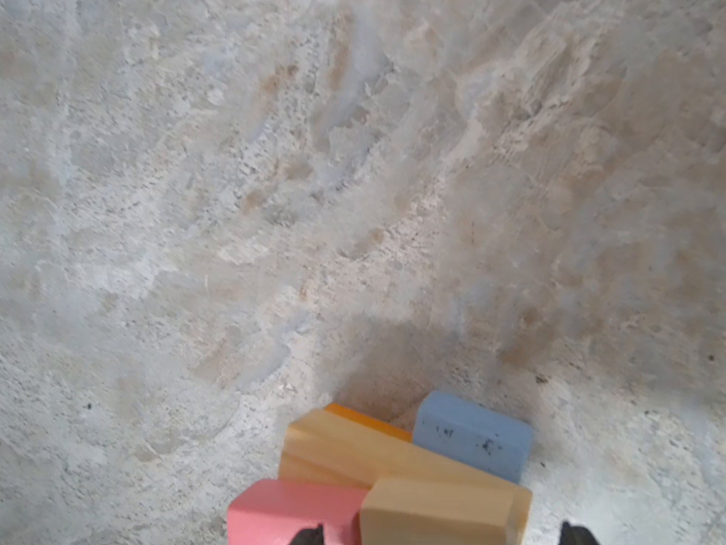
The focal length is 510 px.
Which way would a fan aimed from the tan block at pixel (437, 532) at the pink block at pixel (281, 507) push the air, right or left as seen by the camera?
Left

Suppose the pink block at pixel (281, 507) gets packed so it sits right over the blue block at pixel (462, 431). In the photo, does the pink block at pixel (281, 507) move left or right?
Right

